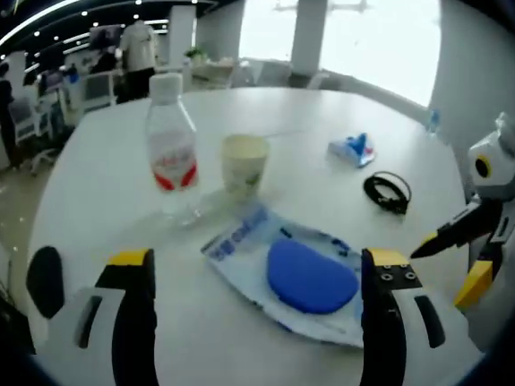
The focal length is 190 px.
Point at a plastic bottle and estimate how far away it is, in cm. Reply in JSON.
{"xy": [170, 128], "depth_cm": 15.6}
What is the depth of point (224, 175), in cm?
25.0
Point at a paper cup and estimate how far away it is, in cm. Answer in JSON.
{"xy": [247, 159], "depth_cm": 22.1}
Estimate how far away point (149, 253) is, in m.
0.089
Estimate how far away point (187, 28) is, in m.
3.955
